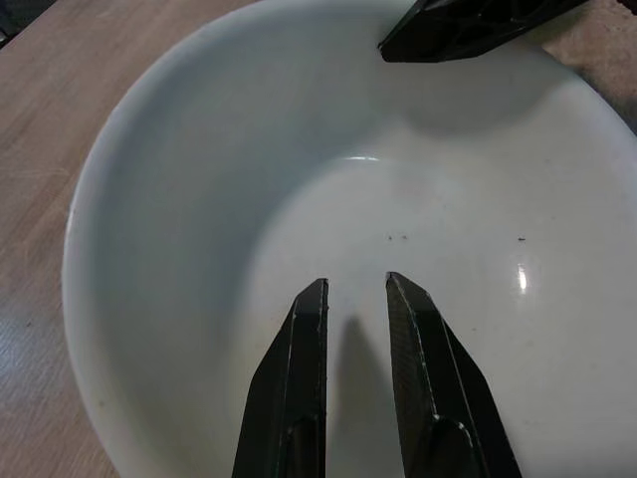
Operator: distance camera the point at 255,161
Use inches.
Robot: 5.6 in from the camera.
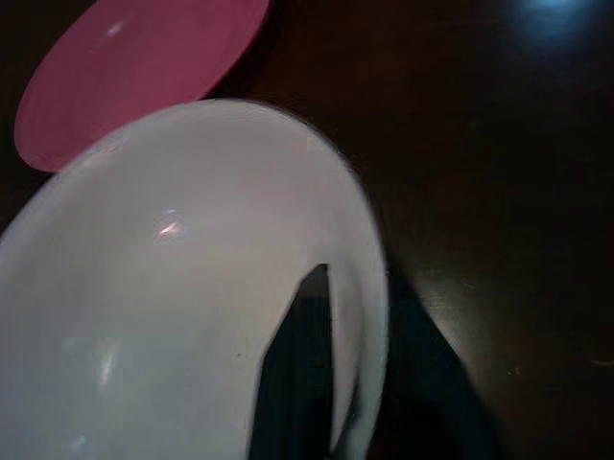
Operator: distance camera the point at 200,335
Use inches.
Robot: 5.6 in from the camera.
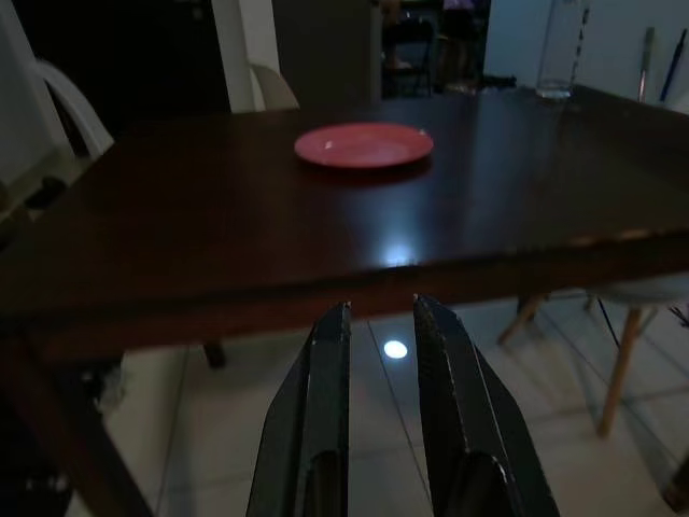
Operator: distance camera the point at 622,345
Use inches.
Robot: 36.2 in from the camera.
